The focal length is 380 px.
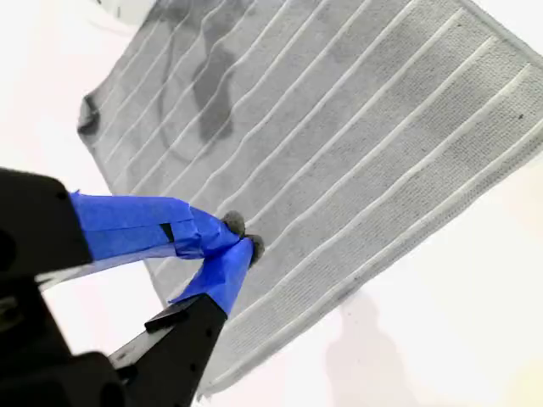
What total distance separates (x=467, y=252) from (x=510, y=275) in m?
0.022

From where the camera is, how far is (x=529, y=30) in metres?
0.192

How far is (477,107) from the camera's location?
20.3 cm

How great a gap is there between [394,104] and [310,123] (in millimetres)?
54

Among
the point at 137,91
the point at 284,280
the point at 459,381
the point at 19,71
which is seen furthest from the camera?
the point at 19,71

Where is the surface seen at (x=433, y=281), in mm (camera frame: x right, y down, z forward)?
(87, 43, 210)

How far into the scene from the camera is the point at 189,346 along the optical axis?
91 mm

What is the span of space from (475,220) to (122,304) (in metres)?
0.280

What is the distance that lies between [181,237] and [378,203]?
15.1 cm

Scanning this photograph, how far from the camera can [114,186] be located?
345mm

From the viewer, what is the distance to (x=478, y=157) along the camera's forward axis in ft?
0.663

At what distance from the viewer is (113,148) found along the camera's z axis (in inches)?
13.76

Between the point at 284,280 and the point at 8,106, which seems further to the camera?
the point at 8,106

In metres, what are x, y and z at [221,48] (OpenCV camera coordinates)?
(-0.039, -0.115, 0.286)

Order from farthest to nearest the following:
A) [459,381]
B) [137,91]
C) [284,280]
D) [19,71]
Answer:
[19,71] > [137,91] > [284,280] > [459,381]

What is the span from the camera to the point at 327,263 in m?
0.240

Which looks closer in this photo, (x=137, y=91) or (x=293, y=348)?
(x=293, y=348)

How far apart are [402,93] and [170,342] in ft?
0.629

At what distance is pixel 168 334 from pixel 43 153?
0.389m

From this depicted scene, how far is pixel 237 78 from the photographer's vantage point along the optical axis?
0.279 metres

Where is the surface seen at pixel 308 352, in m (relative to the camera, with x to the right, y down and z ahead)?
(0.021, 0.094, 0.242)

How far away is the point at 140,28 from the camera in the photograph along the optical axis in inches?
13.10
